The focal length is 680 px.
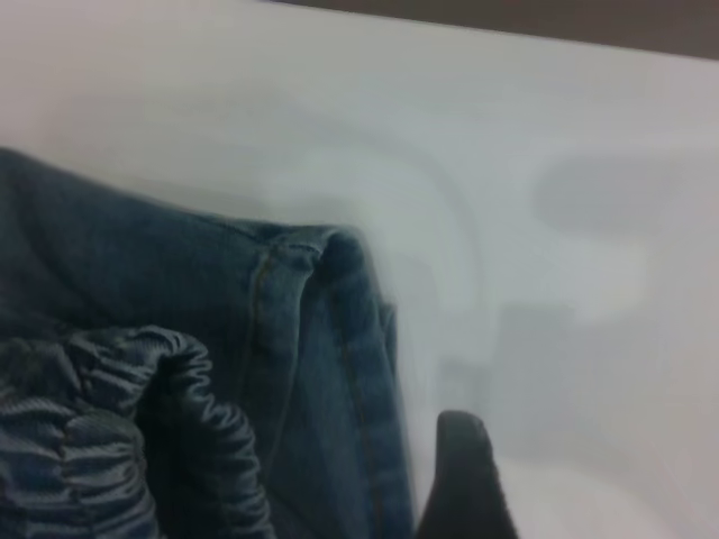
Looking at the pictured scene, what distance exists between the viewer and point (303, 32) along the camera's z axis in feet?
0.954

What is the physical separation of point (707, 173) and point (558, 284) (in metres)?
0.070

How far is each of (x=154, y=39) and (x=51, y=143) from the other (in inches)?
2.57

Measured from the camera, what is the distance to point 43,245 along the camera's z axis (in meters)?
0.302

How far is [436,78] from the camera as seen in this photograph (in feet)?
0.920

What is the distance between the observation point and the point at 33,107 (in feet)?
1.013

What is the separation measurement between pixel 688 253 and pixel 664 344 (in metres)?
0.036

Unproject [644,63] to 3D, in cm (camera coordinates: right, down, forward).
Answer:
(11.3, -8.3, 26.9)

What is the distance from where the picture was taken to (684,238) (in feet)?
0.874

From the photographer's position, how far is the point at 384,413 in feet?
0.919

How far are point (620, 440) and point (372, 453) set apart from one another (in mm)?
97

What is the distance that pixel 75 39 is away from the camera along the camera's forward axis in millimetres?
307

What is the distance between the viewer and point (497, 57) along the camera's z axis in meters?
0.278

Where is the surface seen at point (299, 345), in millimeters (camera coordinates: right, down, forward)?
(-22, 29, 282)

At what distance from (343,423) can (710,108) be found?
0.622 ft

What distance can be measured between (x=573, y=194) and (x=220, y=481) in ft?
0.596

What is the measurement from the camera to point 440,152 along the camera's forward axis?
11.01 inches

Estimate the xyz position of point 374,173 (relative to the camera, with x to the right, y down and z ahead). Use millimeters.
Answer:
(9, -43, 284)
